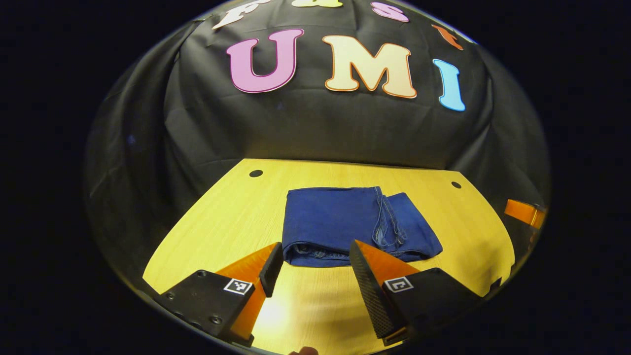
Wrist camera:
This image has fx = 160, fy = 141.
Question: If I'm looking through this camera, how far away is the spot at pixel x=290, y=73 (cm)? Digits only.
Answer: 39.1

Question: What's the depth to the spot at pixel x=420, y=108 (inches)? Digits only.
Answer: 15.6

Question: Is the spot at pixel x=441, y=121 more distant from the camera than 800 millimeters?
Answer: No

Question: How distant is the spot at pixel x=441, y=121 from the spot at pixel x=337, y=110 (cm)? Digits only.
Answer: 39.9

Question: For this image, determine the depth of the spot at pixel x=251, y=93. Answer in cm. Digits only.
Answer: 46.0

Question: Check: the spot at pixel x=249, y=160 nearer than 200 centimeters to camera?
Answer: Yes

